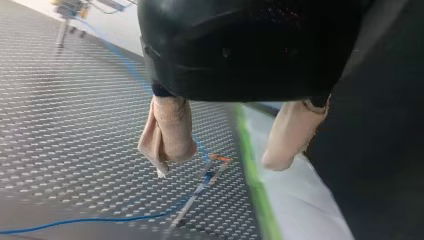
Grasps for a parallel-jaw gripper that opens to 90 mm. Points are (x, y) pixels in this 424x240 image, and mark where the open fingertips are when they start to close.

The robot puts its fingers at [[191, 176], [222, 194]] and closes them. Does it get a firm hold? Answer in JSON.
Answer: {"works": false, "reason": "misses"}

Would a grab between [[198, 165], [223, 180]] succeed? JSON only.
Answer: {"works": true}

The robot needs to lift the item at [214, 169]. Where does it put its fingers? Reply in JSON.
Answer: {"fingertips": [[198, 164], [224, 181]]}

